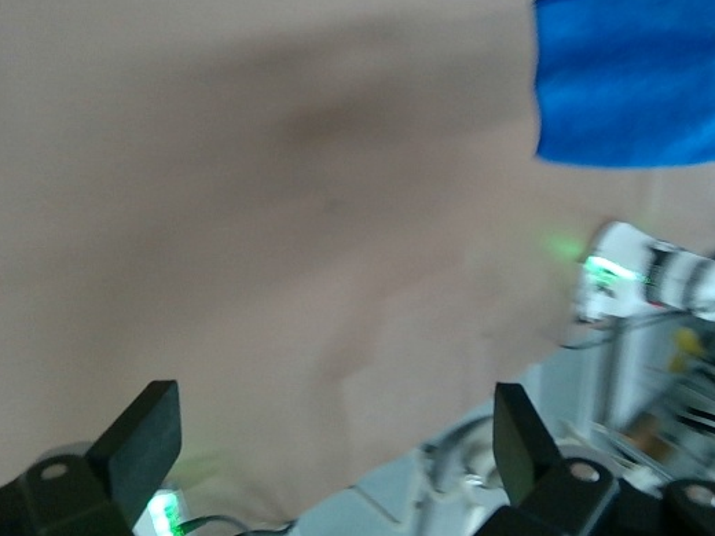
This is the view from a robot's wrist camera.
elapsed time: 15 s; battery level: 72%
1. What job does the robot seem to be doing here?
Possibly handling a cloth
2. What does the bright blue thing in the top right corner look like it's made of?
Some kind of fabric
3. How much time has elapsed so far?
15 seconds have elapsed.
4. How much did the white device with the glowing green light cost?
Can't tell from the photo
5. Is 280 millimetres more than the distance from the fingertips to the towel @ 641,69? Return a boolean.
false
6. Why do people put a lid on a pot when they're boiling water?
The lid traps heat and steam, so the water boils faster.
